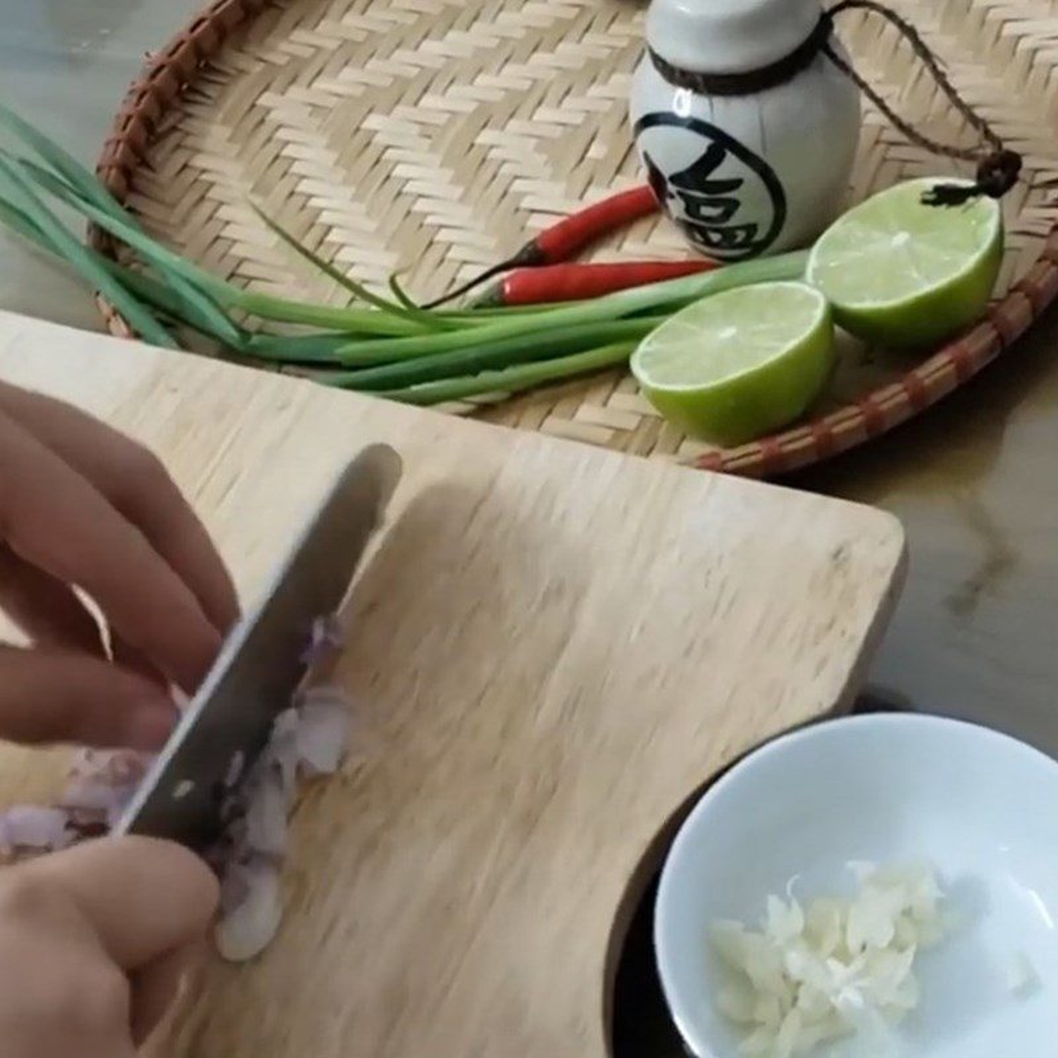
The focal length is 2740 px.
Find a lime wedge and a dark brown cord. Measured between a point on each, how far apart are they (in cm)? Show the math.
Lime wedge: at (739, 360), depth ≈ 69.5 cm
Dark brown cord: at (749, 76), depth ≈ 71.6 cm
Difference across the image ≈ 7.6 cm
Depth difference = 71.6 - 69.5 = 2.1 cm
Total distance = sqrt(difference across the image^2 + depth difference^2) = sqrt(7.6^2 + 2.1^2) = 7.9 cm
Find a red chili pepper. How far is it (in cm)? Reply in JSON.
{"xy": [582, 282], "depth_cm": 76.1}
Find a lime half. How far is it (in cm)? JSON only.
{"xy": [909, 265], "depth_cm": 70.6}
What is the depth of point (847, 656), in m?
0.62
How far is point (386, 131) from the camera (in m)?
0.83
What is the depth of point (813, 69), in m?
0.72
